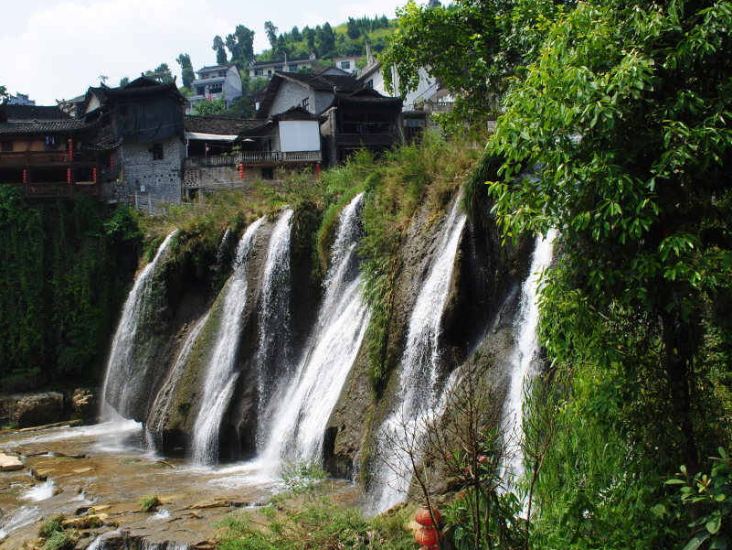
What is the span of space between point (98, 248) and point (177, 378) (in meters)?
13.9

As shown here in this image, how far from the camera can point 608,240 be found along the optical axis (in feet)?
20.3

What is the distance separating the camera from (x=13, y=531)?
472 inches

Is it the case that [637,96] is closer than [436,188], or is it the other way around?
[637,96]

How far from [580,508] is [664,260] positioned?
242cm

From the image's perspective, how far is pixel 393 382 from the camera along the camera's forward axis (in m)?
11.6

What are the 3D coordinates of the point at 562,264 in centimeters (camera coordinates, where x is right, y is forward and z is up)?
(185, 649, 10)

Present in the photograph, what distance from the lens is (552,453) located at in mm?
6958

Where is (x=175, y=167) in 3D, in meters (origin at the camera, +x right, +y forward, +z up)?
(-10.05, 36.20, 5.70)

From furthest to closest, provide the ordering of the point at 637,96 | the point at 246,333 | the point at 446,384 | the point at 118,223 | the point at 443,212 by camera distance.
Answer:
1. the point at 118,223
2. the point at 246,333
3. the point at 443,212
4. the point at 446,384
5. the point at 637,96

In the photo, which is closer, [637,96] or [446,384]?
[637,96]

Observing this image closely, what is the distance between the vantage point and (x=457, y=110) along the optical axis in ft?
51.1

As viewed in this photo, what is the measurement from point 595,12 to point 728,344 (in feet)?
24.1

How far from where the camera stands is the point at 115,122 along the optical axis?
1427 inches

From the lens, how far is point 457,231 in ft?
39.3

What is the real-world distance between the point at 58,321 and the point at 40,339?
1008mm

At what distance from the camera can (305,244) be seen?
18117mm

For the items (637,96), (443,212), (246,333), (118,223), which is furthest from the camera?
(118,223)

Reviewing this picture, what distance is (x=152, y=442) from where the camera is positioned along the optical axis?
18.1 metres

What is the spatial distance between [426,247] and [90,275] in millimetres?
21066

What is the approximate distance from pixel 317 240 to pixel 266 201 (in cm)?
446

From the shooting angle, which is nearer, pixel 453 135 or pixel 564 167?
pixel 564 167

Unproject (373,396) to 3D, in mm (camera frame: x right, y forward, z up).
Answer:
(127, 11977, -2126)
